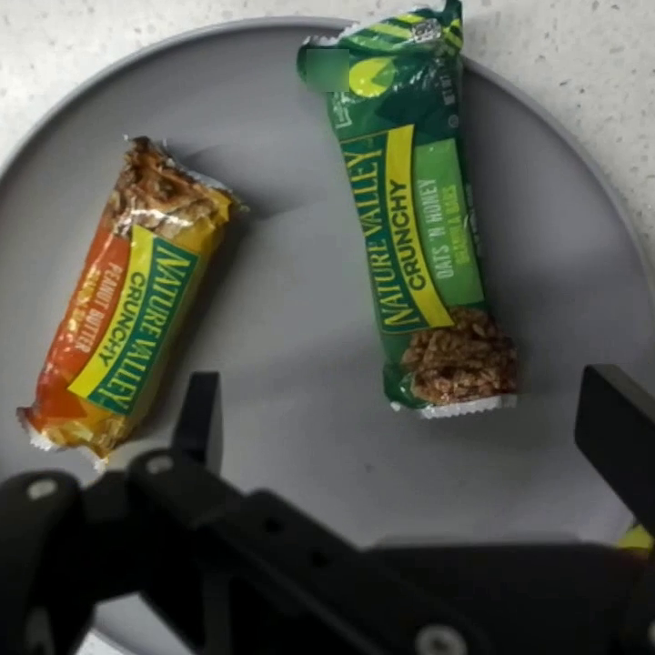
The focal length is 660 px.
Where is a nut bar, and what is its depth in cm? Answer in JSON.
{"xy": [170, 207], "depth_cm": 22.2}
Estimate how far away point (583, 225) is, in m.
0.228
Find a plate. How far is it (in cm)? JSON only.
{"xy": [473, 478], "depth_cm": 25.9}
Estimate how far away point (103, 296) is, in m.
0.232
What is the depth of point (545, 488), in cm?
25.5
